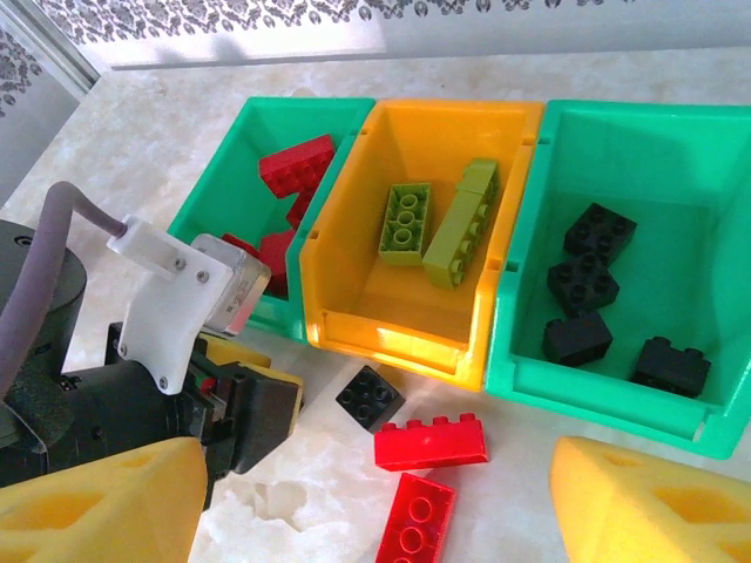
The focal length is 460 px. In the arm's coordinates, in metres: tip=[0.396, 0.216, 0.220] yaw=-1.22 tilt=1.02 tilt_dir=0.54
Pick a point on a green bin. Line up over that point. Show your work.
Green bin: at (669, 167)
Where the gripper would land: (487, 524)
Gap right in the image ≈ 0.145 m
Gap up in the image ≈ 0.194 m
Image right, in the arm's axes = (cos(yaw), sin(yaw)) = (cos(-1.22), sin(-1.22)) = (0.344, -0.939)
Image up, in the arm's axes = (-sin(yaw), cos(yaw)) = (0.939, 0.344)
Move = gap right · image right + gap up · image up = 0.145 · (0.344, -0.939) + 0.194 · (0.939, 0.344) = (0.232, -0.069) m
Goal = tip + move = (0.396, 0.216) + (0.232, -0.069) = (0.628, 0.147) m
Distance to move = √(0.232² + (-0.069)²) = 0.242 m
Lined up before the move (within 0.02 m)? 0.242 ≥ 0.02, so no
